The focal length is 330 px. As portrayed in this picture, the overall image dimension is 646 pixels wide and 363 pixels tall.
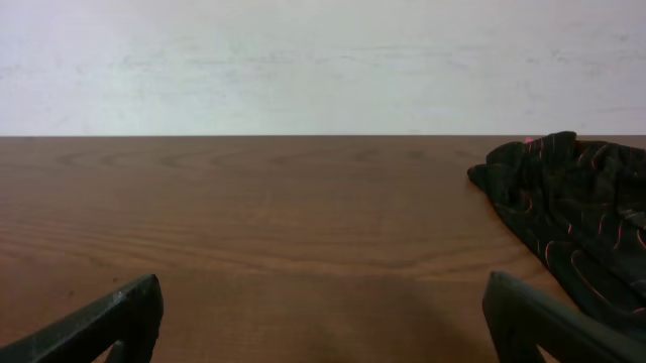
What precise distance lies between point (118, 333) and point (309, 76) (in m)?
0.522

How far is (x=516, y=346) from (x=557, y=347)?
1.7 centimetres

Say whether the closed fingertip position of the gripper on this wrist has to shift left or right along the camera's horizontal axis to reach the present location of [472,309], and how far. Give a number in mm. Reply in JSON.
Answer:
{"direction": "right", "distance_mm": 132}

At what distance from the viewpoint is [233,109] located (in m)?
0.592

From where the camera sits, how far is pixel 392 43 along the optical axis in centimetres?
52.0

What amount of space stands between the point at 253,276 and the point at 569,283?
293 millimetres

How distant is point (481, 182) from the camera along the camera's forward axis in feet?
1.464

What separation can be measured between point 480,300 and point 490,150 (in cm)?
32.3

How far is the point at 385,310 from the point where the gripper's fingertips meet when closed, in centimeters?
21.2

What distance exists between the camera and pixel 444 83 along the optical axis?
546 millimetres

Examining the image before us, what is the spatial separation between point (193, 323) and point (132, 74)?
48.5 centimetres

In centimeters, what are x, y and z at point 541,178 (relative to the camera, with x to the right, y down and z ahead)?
(29.2, -0.1, 42.8)

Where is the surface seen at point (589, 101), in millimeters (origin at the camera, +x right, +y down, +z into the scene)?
(456, -133, 547)

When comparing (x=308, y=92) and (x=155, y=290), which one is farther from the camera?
(x=308, y=92)

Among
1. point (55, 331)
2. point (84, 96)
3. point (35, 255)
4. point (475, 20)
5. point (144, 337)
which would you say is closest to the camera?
point (55, 331)

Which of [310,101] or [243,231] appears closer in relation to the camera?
[243,231]

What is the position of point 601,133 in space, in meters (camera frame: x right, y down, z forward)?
(0.496, -0.082, 0.572)

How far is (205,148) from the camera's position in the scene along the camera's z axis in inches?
22.96

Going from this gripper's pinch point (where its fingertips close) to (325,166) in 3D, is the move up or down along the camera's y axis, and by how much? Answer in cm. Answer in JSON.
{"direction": "up", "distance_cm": 5.5}

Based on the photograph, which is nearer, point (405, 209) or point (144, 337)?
point (144, 337)

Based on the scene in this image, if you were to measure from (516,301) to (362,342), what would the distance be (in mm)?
204

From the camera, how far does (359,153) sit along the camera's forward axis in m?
0.543

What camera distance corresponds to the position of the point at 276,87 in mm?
565

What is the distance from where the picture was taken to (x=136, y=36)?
21.41 inches

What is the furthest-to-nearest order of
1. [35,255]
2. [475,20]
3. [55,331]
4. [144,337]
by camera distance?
[475,20], [35,255], [144,337], [55,331]

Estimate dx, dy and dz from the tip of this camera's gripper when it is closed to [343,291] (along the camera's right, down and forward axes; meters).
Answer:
(0.022, 0.069, 0.208)

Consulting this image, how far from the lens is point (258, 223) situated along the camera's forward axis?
0.396 meters
